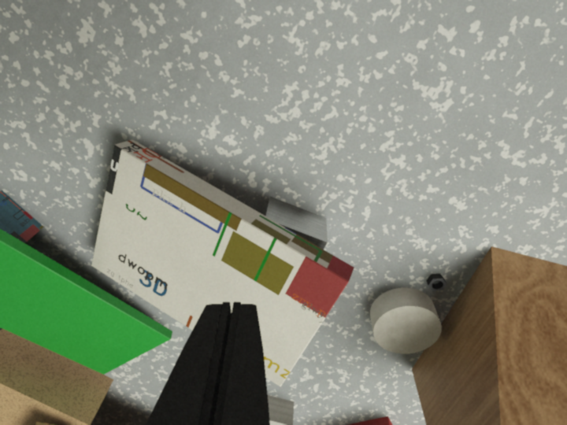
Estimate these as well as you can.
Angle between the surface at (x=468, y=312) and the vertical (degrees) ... 0
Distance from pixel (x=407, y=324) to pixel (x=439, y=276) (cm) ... 3.5
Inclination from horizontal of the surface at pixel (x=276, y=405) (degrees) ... 90
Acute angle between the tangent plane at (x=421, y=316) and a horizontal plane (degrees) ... 0
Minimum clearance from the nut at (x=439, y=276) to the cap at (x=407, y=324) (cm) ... 0.6
